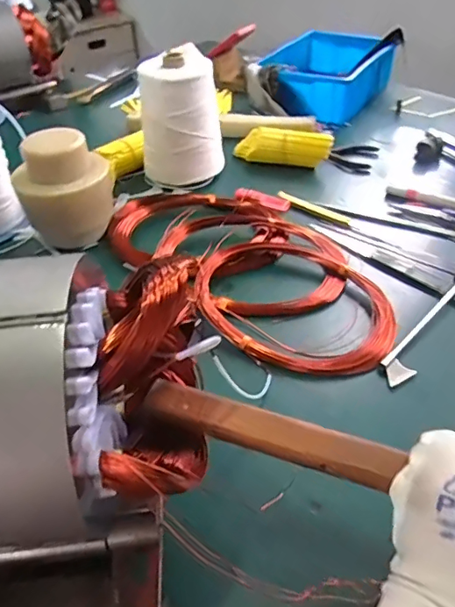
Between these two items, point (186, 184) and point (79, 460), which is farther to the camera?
point (186, 184)

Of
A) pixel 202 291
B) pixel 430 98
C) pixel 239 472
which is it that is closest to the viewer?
pixel 239 472

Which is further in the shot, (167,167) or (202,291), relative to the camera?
(167,167)

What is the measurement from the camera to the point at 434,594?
0.815 feet

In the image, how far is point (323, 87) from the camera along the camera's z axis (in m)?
0.85

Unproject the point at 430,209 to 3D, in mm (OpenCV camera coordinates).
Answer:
(266, -124, 648)

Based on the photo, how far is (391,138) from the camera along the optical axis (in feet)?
3.02

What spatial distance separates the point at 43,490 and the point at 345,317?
0.35 m

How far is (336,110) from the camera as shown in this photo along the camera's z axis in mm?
886

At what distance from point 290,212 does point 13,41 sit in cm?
68.3

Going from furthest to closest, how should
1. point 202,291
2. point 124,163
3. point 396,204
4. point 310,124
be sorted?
point 310,124 → point 124,163 → point 396,204 → point 202,291

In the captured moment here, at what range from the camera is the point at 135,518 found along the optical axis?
0.31 meters

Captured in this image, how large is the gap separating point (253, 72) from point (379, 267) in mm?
520

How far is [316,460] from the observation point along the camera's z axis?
28.6 centimetres

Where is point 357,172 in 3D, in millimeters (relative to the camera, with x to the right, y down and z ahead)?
(201, -203, 761)

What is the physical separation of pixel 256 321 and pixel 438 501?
0.28m

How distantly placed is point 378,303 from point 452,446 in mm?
260

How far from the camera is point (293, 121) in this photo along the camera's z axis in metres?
0.84

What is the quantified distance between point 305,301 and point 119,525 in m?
0.31

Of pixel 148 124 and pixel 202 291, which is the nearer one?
pixel 202 291

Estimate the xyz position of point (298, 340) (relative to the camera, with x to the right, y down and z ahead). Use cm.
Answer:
(6.9, 3.5, 48.4)

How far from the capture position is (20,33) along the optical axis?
0.95 meters

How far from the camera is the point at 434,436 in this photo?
10.68 inches
